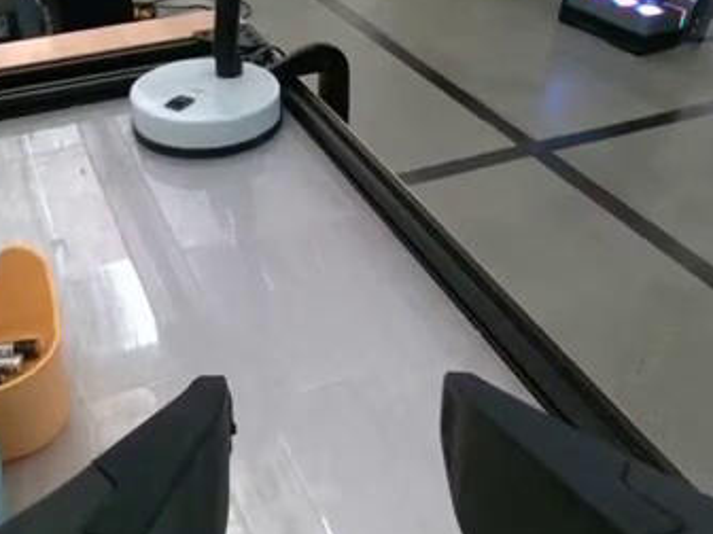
Point <406, 49> sits 9.7 feet from the camera.
Point <77, 384> sits 1.2 feet from the camera.
Point <291, 136> sits 1.9 feet from the camera.
Point <612, 348> sits 5.2 feet from the camera.
Point <688, 511> sits 0.2 feet from the camera.
Point <408, 83> sits 8.8 feet from the camera.
The range from the camera to point <593, 268> is 6.0 feet.
